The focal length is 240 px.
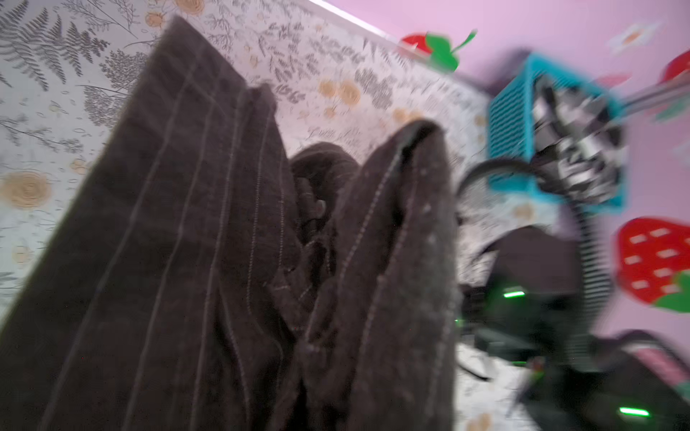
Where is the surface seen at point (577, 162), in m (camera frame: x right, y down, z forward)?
(0.476, -0.113, 0.475)

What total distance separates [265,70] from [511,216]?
1.950 ft

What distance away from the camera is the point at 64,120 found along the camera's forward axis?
0.286 m

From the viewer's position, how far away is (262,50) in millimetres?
377

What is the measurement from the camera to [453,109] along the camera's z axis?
0.517 meters

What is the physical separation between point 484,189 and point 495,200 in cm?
3.9

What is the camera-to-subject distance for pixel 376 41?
45.6cm

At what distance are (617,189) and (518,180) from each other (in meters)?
0.290

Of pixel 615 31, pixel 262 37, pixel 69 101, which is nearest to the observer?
pixel 69 101

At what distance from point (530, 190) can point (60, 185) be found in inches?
27.45

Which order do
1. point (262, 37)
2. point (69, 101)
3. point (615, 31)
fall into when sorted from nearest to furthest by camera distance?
point (69, 101)
point (262, 37)
point (615, 31)

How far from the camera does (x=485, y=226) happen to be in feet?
1.748

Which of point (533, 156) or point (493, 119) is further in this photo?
point (493, 119)

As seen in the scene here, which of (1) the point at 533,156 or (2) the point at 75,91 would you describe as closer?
(2) the point at 75,91

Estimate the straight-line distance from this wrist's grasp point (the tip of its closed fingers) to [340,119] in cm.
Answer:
39.3

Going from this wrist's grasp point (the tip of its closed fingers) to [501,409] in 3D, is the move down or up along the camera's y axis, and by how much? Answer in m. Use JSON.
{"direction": "down", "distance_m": 0.322}

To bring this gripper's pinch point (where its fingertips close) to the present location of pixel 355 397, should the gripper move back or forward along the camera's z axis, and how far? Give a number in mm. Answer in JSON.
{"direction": "back", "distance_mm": 33}

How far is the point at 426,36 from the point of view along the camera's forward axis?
18.07 inches

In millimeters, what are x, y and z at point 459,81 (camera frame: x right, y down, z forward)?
(269, -291, 527)

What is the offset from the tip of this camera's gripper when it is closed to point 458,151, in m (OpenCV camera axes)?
(0.262, -0.196, 0.422)

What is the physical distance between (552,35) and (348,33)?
0.371 metres

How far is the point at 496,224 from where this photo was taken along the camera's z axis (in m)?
0.545

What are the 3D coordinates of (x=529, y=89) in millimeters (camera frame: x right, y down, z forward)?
(360, -234, 450)

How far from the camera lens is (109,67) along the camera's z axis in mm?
305

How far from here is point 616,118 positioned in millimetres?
552

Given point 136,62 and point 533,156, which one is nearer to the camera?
point 136,62

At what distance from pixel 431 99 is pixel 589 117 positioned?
348 millimetres
